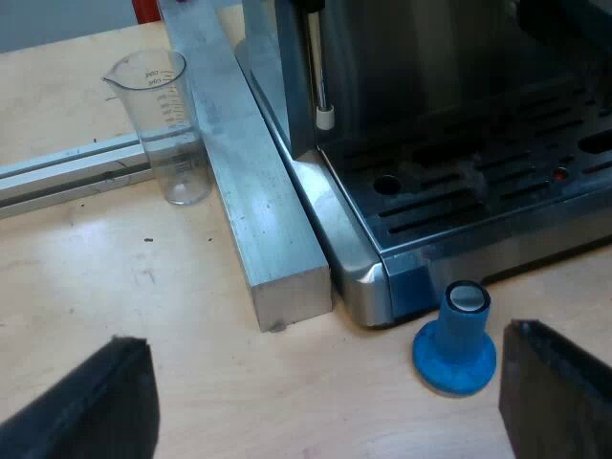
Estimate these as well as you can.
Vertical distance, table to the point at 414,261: 0.053 meters
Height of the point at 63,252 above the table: 0.000 meters
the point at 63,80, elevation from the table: 0.000 meters
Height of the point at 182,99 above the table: 0.095 meters
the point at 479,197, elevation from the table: 0.057 meters
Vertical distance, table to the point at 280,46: 0.138 meters
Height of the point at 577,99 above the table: 0.057 meters
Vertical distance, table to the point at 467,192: 0.057 meters
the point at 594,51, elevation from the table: 0.195 meters
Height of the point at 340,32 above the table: 0.141 meters
